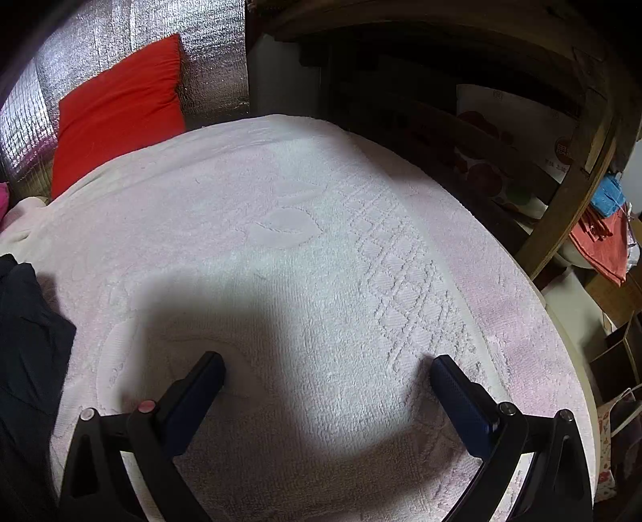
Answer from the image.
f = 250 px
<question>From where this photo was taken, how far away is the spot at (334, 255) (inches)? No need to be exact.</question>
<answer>6</answer>
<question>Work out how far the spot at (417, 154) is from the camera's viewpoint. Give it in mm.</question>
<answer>499</answer>
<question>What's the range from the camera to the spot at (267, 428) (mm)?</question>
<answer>95</answer>
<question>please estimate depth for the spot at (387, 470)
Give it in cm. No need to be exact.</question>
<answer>8</answer>
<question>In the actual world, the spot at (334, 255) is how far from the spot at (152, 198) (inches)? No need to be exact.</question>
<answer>8</answer>
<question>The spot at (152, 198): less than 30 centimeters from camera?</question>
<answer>yep</answer>
